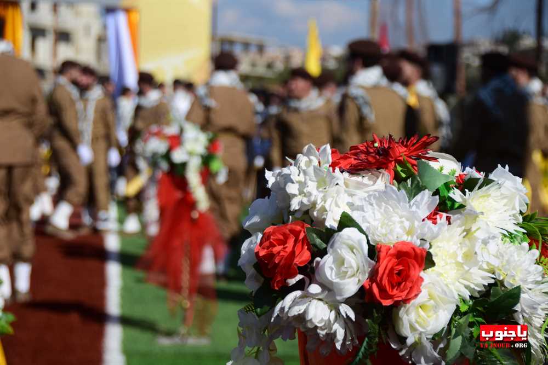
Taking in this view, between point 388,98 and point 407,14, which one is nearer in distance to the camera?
point 388,98

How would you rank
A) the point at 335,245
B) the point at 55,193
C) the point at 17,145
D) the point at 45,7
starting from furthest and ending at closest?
the point at 45,7 > the point at 55,193 > the point at 17,145 > the point at 335,245

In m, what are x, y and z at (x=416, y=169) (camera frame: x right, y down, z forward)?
(0.37, -0.03, 2.24)

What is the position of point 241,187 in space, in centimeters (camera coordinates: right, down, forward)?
(-38, 6, 1006)

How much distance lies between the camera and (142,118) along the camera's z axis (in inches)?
517

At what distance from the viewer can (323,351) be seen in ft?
6.77

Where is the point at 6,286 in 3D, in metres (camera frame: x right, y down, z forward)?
(-2.43, 0.95, 7.76)

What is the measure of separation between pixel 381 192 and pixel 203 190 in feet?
17.7

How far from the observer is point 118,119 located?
1702 cm

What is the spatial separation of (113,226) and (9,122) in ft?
20.8

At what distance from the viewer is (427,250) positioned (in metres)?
2.01

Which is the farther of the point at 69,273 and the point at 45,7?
the point at 45,7

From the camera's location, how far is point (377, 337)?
202 cm

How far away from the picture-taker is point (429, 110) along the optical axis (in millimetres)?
9133

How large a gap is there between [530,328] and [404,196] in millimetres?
470

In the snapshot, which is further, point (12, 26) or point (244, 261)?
point (12, 26)

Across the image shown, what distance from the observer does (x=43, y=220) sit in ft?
45.8

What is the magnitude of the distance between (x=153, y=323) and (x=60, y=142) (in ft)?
17.4

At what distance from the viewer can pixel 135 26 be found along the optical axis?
56.3 ft

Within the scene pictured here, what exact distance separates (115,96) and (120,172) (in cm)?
155

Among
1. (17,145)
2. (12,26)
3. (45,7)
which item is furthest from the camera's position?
(45,7)

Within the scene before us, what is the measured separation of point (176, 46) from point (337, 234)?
18705mm

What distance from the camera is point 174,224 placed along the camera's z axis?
721cm
